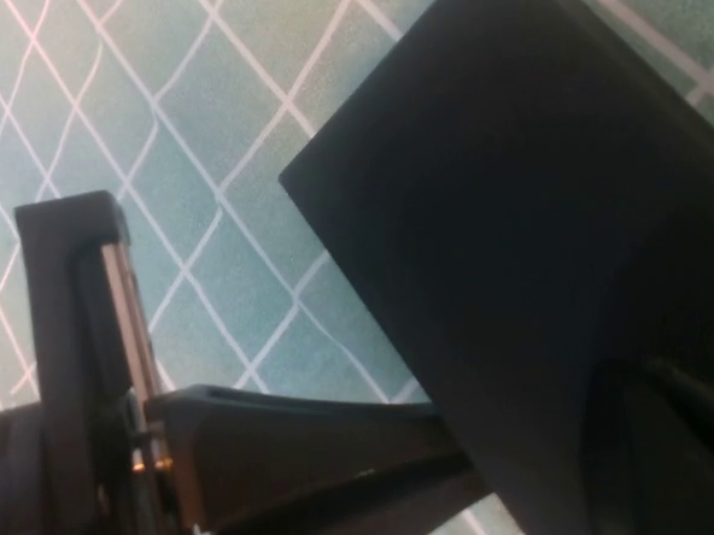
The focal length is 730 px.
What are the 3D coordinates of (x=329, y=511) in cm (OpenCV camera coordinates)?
(-0.6, 5.0, 14.9)

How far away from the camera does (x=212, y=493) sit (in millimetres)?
141

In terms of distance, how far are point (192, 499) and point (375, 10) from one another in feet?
0.498

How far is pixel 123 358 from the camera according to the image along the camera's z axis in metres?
0.158

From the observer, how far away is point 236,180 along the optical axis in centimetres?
26.3

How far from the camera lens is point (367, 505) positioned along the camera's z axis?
15.3cm

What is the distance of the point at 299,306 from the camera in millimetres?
247

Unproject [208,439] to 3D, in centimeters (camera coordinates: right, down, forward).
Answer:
(-3.0, 3.5, 14.7)

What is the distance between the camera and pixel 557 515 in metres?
0.159

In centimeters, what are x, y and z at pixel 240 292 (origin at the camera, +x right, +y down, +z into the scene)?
(-4.2, 0.9, 26.4)

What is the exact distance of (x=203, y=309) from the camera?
0.911 ft

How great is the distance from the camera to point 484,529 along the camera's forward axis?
0.683 ft

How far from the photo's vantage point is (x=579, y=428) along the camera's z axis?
15.7cm
